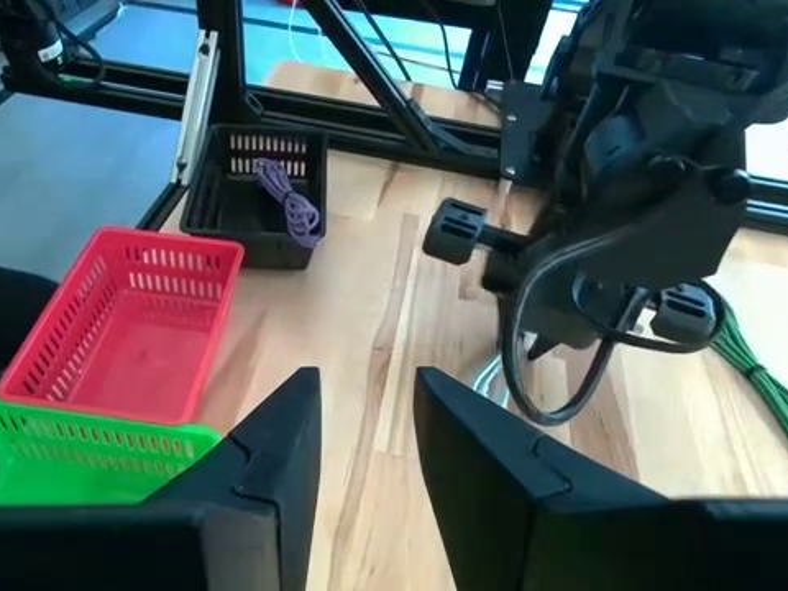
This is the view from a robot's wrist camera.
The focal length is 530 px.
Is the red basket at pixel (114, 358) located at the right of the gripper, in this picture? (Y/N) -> N
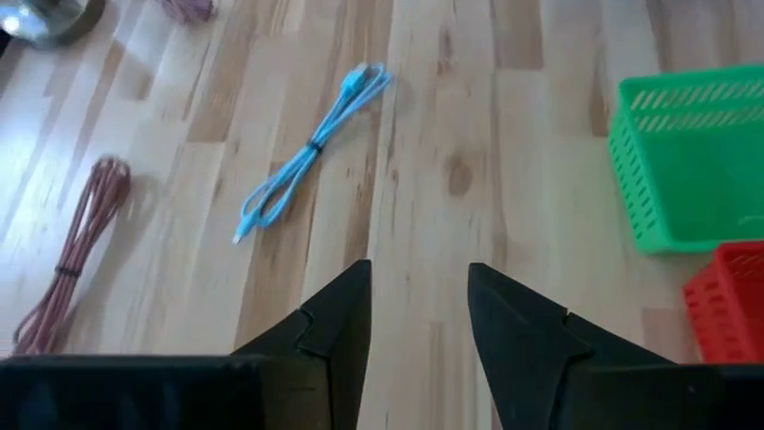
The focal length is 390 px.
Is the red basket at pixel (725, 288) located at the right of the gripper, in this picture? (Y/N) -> Y
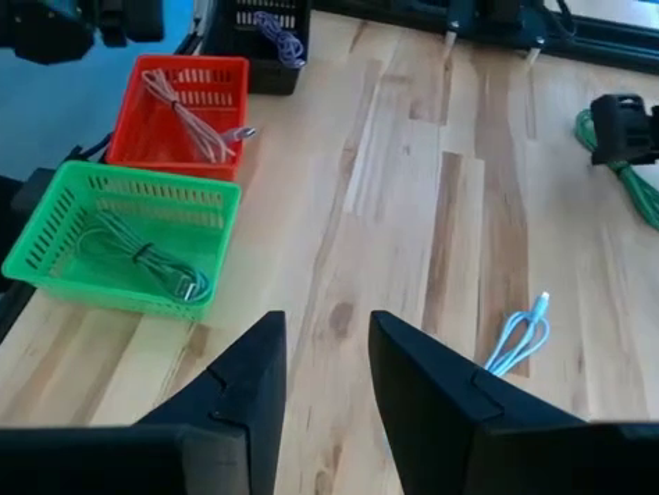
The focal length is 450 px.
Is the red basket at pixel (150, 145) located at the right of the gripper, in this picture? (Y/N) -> N
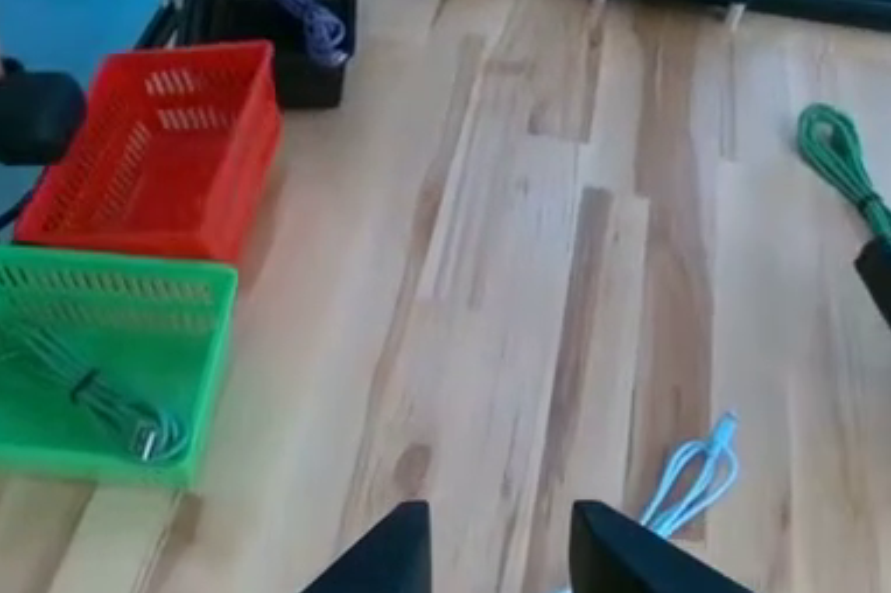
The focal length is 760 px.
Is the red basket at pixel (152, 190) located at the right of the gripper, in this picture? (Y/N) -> N
